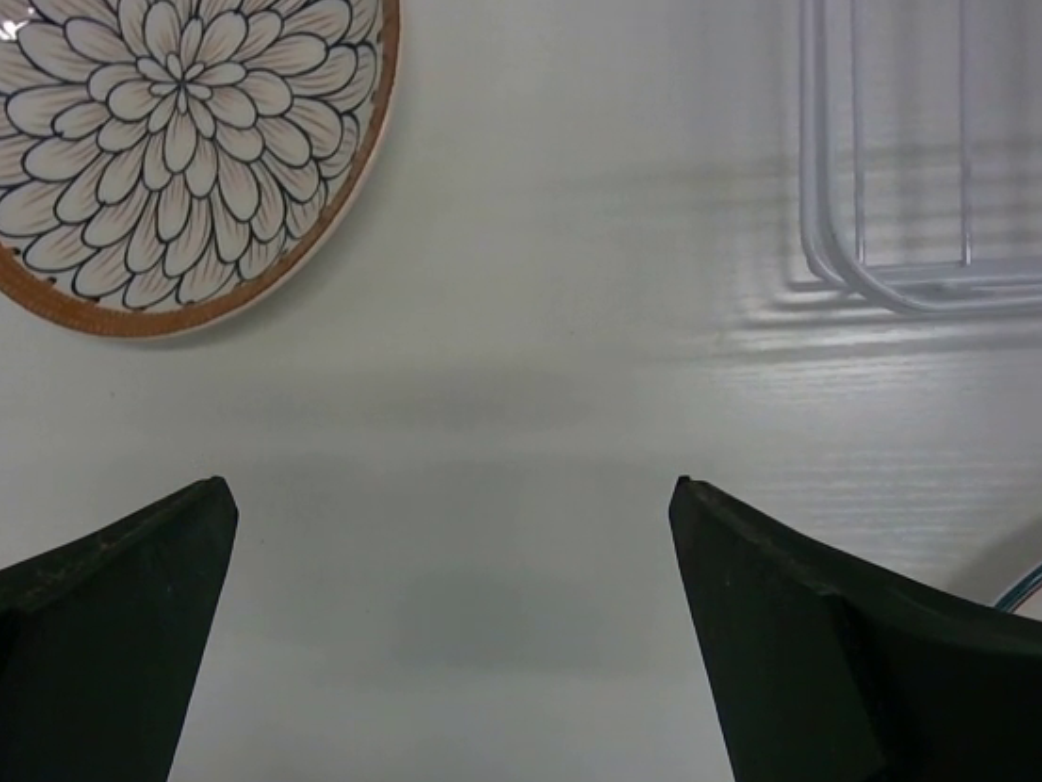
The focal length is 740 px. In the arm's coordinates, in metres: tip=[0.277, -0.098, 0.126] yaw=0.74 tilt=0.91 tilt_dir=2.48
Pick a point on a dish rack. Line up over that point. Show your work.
Dish rack: pixel (937, 53)
Going straight down, the gripper lands at: (531, 463)
Error right in the picture ≈ 0.133 m
Error up in the picture ≈ 0.131 m
Picture right, in the arm's axes = (cos(yaw), sin(yaw)) = (cos(0.74), sin(0.74)) = (0.738, 0.674)
Picture up, in the arm's axes = (-sin(yaw), cos(yaw)) = (-0.674, 0.738)
Move = error right × picture right + error up × picture up = 0.133 × (0.738, 0.674) + 0.131 × (-0.674, 0.738) = (0.010, 0.186) m
Goal = tip + move = (0.277, -0.098) + (0.010, 0.186) = (0.287, 0.088) m
Distance to move = √(0.010² + 0.186²) = 0.186 m
Already lined up (within 0.02 m)? 0.186 ≥ 0.02, so no
